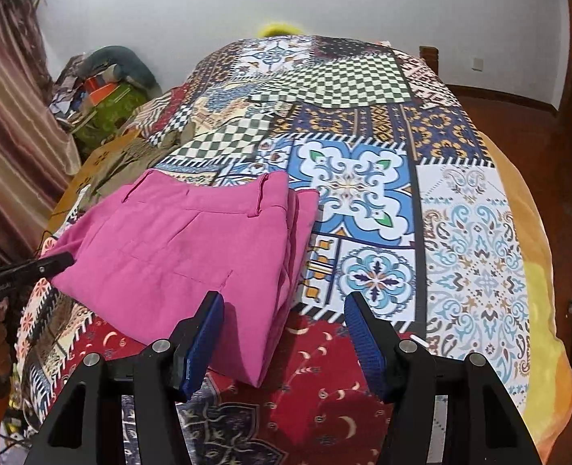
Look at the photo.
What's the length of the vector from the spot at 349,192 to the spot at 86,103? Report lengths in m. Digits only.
1.714
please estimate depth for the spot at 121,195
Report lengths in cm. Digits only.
22.9
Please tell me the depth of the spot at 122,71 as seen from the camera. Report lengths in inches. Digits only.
44.2
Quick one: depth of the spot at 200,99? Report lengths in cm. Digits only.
48.6
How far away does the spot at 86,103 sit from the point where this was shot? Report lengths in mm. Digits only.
1029
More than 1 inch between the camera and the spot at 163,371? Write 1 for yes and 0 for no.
1
